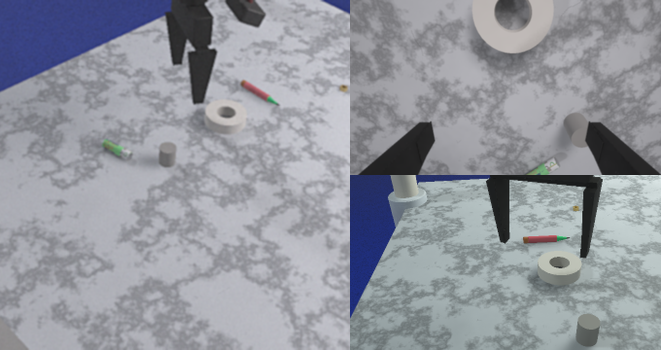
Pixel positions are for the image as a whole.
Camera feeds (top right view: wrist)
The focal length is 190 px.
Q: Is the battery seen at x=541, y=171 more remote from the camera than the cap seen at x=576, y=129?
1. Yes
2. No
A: 1
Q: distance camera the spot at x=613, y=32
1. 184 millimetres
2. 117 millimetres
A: 1
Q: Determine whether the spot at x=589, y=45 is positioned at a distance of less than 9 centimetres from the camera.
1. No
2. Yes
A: 1
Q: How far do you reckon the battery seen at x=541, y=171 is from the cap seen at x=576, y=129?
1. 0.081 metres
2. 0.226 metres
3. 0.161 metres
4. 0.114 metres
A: 1
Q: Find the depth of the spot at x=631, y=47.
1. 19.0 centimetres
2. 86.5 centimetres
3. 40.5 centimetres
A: 1
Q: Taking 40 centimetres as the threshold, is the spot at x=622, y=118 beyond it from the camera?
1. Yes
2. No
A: 2
